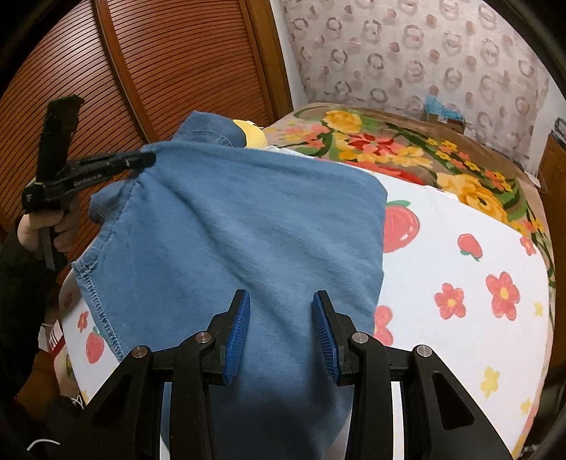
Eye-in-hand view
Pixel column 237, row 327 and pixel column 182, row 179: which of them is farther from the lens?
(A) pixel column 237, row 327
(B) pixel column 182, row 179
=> B
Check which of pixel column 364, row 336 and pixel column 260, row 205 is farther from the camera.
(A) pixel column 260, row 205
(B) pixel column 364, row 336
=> A
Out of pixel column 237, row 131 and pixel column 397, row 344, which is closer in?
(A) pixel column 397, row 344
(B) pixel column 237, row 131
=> A
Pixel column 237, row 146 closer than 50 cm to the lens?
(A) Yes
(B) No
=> A
